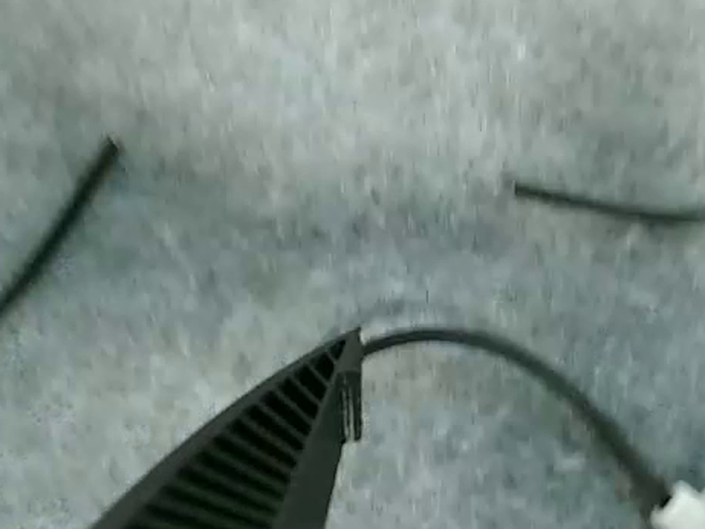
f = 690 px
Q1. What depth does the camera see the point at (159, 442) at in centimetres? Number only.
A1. 19.3

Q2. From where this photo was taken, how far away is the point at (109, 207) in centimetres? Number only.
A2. 20.2

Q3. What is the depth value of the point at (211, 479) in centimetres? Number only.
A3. 8.8

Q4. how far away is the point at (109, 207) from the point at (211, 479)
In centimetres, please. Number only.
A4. 13.2

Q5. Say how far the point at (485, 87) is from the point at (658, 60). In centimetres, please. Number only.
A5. 4.8

